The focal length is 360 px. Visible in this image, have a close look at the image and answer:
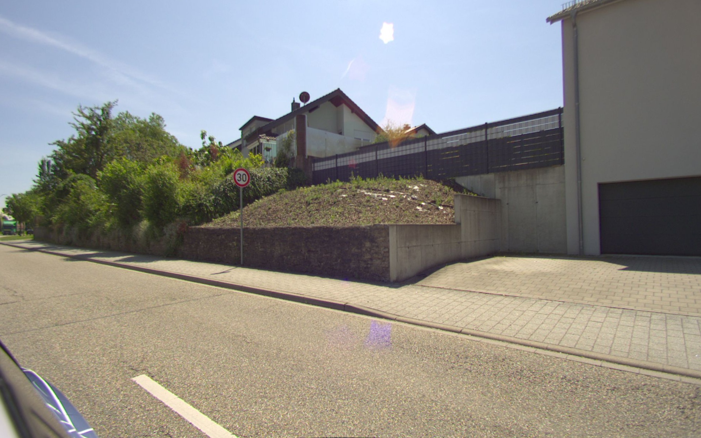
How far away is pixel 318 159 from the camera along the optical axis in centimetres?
1934

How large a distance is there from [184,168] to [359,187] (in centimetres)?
1026

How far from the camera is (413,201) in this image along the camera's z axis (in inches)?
459

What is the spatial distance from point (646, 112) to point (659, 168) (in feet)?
5.13

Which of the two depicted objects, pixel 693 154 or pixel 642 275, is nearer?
pixel 642 275

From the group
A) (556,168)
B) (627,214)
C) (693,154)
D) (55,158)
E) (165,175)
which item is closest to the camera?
(693,154)

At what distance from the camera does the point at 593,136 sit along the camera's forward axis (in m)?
10.9

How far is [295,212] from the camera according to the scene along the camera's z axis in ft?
41.7

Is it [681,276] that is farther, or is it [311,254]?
[311,254]

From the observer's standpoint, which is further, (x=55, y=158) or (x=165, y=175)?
(x=55, y=158)

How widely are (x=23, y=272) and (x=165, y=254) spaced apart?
436cm

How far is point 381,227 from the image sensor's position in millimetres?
8098

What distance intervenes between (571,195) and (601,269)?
435 cm

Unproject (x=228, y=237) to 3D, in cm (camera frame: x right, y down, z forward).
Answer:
(-395, 66, 1232)

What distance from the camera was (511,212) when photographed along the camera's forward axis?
41.4ft

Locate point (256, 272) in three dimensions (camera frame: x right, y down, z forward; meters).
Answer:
(-2.46, 1.46, 10.11)

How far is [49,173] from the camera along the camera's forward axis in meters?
37.8

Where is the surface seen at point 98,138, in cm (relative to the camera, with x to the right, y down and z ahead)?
(-1754, -548, 2590)

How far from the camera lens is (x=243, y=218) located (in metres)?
14.2

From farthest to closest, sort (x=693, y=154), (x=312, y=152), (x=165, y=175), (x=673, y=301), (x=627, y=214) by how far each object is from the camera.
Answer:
(x=312, y=152), (x=165, y=175), (x=627, y=214), (x=693, y=154), (x=673, y=301)

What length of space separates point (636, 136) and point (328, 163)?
1237 centimetres

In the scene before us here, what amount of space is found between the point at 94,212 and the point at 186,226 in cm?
1257

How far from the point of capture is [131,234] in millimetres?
17667
